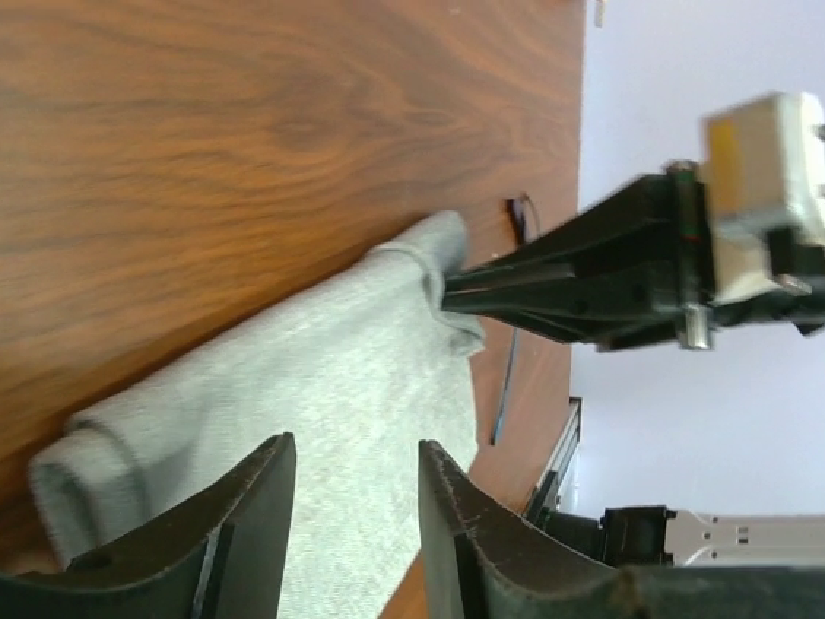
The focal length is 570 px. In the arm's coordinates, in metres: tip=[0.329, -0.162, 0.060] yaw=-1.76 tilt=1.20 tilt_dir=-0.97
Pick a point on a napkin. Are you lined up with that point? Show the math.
Napkin: pixel (335, 364)
Going straight down, the gripper lands at: (216, 426)
Error right in the image ≈ 0.064 m
Error up in the image ≈ 0.011 m
Image right, in the arm's axes = (cos(yaw), sin(yaw)) = (cos(-1.76), sin(-1.76)) = (-0.188, -0.982)
Image up, in the arm's axes = (-sin(yaw), cos(yaw)) = (0.982, -0.188)
Move = error right * image right + error up * image up = 0.064 * (-0.188, -0.982) + 0.011 * (0.982, -0.188) = (-0.001, -0.065) m
Goal = tip + move = (0.329, -0.162) + (-0.001, -0.065) = (0.328, -0.227) m
Distance to move = sqrt((-0.001)^2 + (-0.065)^2) = 0.065 m
Lined up (within 0.02 m)? 0.065 >= 0.02, so no
